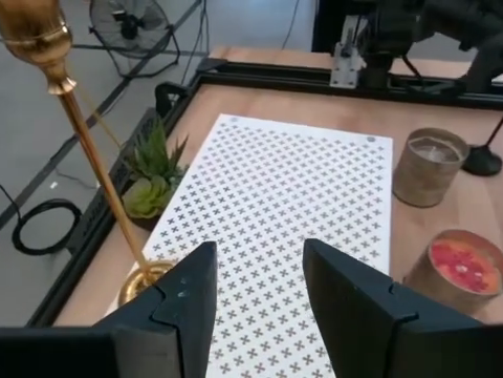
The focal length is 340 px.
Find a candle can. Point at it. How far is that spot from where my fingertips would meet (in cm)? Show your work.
Where the fingertips would meet: pixel (257, 251), depth ≈ 11.0 cm
Candle can: pixel (436, 151), depth ≈ 46.1 cm
Forward = object depth - fingertip depth = 46.1 - 11.0 = 35.1 cm
Right of the fingertips ≈ 27.8 cm
Down from the fingertips ≈ -7.4 cm
Straight-line distance = √(forward² + right² + down²) = √(35.1² + 27.8² + (-7.4)²) = 45.4 cm
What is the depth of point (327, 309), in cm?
8.7
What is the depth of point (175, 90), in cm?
71.3
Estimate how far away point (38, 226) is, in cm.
158.7
